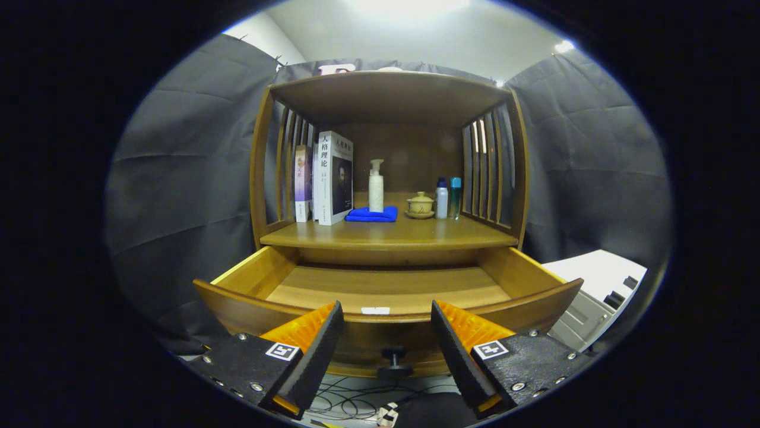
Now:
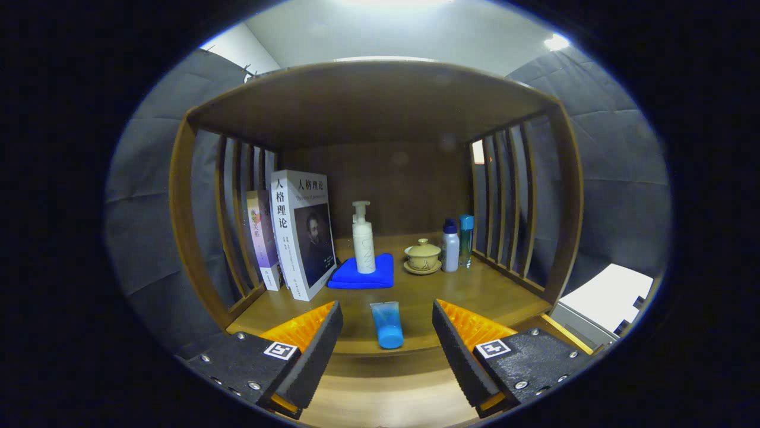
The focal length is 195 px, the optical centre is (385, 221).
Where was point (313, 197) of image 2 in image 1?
[344, 154]
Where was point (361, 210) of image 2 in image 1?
[376, 166]
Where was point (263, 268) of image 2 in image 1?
[298, 202]
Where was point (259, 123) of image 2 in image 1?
[313, 100]
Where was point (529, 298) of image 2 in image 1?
[500, 235]
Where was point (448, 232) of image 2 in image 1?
[440, 186]
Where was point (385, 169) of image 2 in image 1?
[396, 142]
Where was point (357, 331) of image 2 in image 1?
[365, 236]
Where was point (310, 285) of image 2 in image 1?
[333, 213]
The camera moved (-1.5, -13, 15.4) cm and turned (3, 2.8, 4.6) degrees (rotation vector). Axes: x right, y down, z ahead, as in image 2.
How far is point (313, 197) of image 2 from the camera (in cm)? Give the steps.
Match in image 1: (344, 154)
Lens distortion: too large to triangulate
Depth ≈ 38.2 cm
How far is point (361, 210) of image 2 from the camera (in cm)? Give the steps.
Match in image 1: (376, 166)
Lens distortion: too large to triangulate
Depth ≈ 41.8 cm
